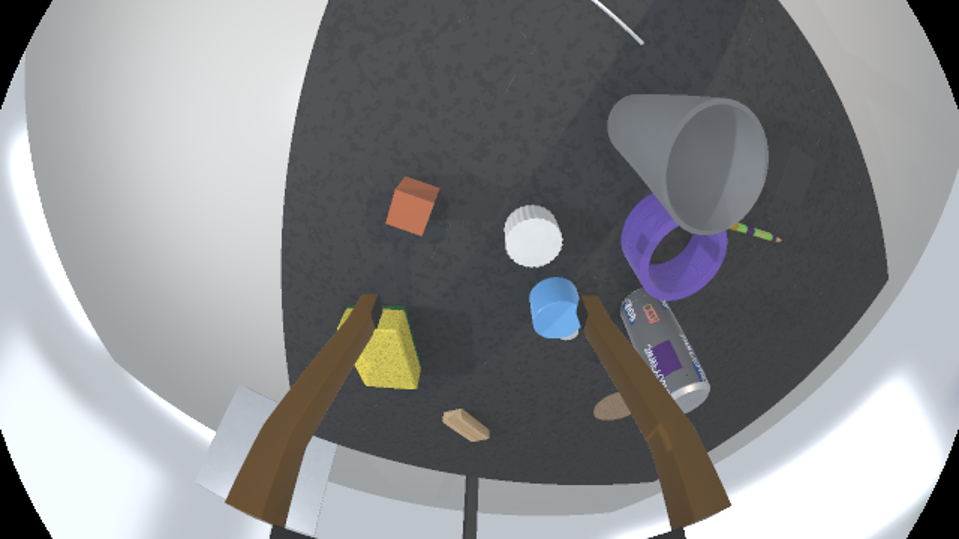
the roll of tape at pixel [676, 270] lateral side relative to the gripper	right
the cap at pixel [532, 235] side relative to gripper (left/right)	right
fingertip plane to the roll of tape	9.8cm
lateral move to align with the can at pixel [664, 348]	right by 16.4cm
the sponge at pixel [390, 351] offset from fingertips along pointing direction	8.6cm
